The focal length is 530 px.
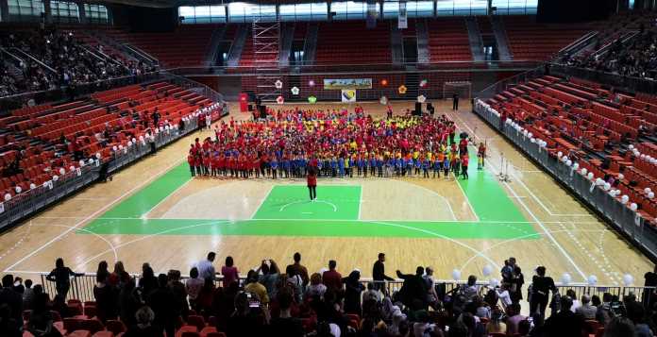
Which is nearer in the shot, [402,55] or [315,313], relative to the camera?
[315,313]

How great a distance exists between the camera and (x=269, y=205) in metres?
21.9

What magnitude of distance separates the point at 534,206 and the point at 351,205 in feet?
23.6

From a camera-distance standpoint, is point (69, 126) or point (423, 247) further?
point (69, 126)

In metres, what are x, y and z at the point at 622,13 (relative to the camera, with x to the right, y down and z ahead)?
(25.28, -13.31, 45.91)

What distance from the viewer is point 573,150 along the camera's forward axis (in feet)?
80.9

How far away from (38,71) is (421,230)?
28532 millimetres

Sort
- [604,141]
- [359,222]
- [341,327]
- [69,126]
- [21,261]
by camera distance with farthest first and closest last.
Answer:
1. [69,126]
2. [604,141]
3. [359,222]
4. [21,261]
5. [341,327]

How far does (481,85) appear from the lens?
52.3 metres

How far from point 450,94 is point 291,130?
24955 millimetres

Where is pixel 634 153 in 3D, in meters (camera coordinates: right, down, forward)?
(12.62, -0.62, 22.00)

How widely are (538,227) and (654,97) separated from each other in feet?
44.0

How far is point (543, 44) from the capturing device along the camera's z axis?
5128 centimetres

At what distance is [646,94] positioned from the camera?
2770 centimetres

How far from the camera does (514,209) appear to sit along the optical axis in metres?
20.7

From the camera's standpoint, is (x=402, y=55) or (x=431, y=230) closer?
(x=431, y=230)

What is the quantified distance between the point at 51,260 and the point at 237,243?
5754 mm

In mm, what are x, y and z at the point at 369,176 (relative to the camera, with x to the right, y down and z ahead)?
(1995, 413, 25938)

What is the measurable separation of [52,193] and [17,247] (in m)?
4.75

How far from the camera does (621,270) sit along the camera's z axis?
15.0m

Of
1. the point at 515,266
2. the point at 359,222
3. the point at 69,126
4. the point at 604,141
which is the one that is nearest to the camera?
the point at 515,266

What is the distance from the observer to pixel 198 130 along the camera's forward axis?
38.7m

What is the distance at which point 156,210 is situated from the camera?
848 inches
